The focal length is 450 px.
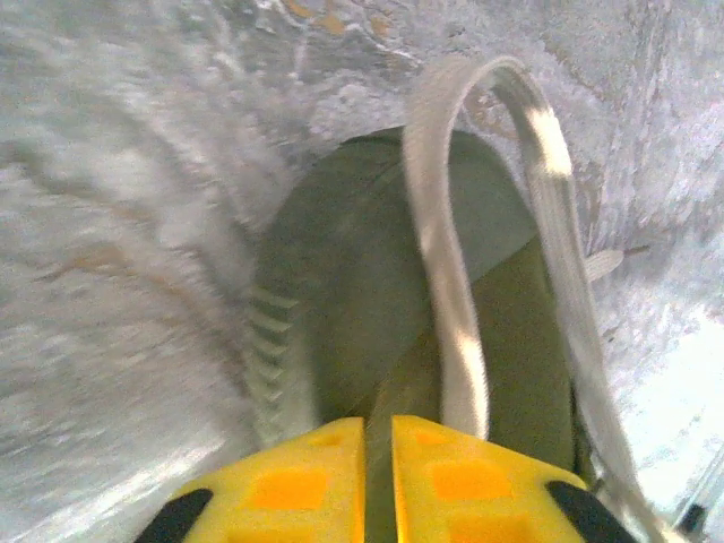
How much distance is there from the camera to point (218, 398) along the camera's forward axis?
4.38 inches

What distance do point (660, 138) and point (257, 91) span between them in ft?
0.800

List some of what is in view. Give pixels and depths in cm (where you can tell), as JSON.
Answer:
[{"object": "shoe", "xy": [362, 283], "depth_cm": 9.1}, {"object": "lace", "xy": [436, 226]}]

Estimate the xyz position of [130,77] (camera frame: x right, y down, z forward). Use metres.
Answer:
(-0.047, -0.039, 0.088)

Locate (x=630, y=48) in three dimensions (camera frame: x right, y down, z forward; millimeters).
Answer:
(127, -108, 211)

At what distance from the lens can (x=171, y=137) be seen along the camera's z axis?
0.094 meters

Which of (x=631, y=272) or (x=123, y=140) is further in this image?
(x=631, y=272)

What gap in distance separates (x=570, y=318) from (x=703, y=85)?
251mm

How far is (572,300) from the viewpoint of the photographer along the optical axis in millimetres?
125

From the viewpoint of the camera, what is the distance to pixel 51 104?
8.1cm

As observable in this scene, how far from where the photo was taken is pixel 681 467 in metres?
0.408

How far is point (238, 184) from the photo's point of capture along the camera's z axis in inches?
4.14

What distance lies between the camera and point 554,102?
180 mm

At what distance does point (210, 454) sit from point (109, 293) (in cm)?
4.9

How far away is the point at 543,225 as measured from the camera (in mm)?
116

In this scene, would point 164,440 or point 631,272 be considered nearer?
point 164,440

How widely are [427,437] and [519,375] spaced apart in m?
0.042

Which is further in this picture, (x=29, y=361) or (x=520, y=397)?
(x=520, y=397)
